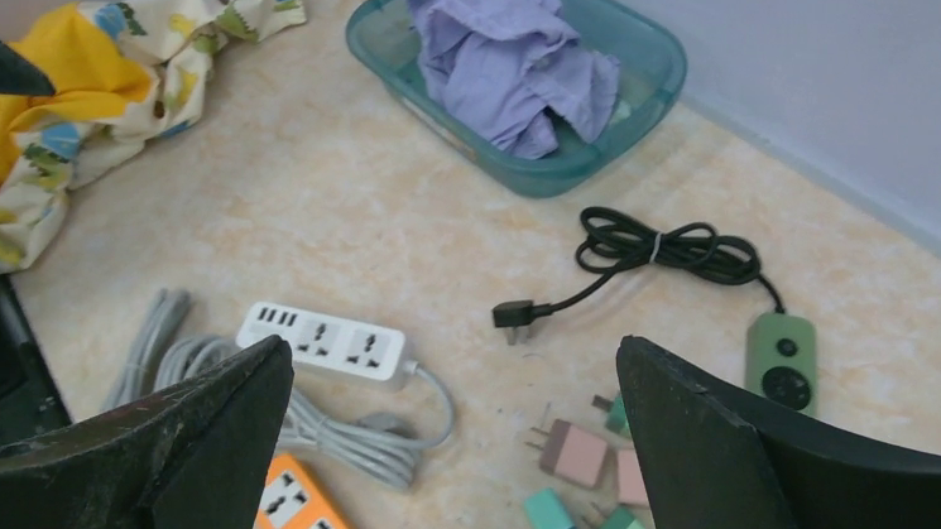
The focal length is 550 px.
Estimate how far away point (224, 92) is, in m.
0.727
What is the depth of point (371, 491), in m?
0.453
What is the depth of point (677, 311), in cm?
50.4
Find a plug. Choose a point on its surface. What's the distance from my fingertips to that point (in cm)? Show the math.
Where the fingertips would meet: at (459, 345), depth ≈ 14.9 cm
Plug: at (572, 450), depth ≈ 42.6 cm
Forward = object depth − fingertip depth = 42.6 − 14.9 = 27.7 cm
Right of the fingertips ≈ 8.1 cm
Down from the fingertips ≈ 12.0 cm
Straight-line distance = √(forward² + right² + down²) = √(27.7² + 8.1² + 12.0²) = 31.3 cm
